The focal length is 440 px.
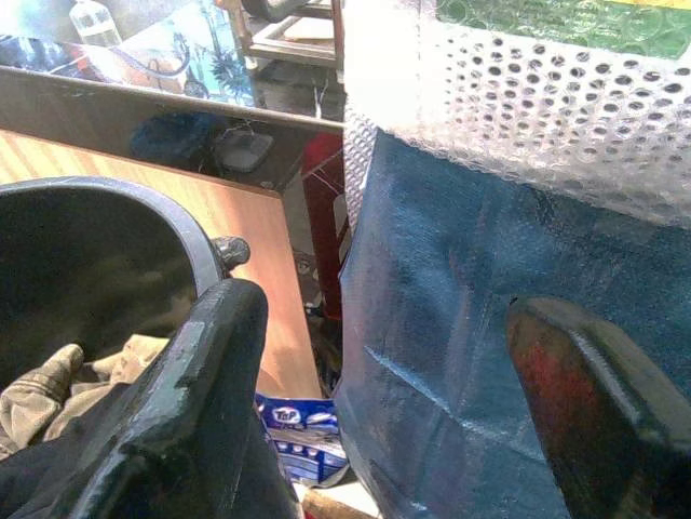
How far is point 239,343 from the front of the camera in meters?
0.08

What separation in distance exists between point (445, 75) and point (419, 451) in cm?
33.9

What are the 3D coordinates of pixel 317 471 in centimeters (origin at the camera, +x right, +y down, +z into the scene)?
(-5.5, 40.7, 82.3)

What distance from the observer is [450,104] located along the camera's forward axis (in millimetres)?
203

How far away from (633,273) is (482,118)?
0.11 metres

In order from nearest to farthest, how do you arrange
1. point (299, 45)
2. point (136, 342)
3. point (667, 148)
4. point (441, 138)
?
1. point (667, 148)
2. point (441, 138)
3. point (136, 342)
4. point (299, 45)

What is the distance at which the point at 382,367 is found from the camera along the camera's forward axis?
15.92 inches

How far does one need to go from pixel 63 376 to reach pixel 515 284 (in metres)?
0.31

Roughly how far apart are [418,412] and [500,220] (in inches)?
8.42

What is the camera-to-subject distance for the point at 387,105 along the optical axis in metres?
0.24

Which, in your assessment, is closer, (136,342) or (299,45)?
(136,342)

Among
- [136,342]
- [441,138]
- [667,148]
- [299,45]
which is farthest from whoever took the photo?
[299,45]

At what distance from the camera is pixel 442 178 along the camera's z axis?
24.5 centimetres

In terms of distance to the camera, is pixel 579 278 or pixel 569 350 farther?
pixel 579 278

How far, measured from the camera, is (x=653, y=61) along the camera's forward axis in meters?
0.15

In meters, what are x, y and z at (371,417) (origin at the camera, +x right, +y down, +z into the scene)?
(0.027, 0.176, 0.476)

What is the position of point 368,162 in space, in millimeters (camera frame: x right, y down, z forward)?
(15, -65, 309)

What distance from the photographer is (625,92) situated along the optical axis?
6.25 inches

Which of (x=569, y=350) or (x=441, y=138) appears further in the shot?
(x=441, y=138)

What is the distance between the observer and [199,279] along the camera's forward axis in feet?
0.63

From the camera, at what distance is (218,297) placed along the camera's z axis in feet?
0.28

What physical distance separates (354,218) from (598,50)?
25.3 centimetres

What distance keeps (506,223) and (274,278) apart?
44.1 centimetres
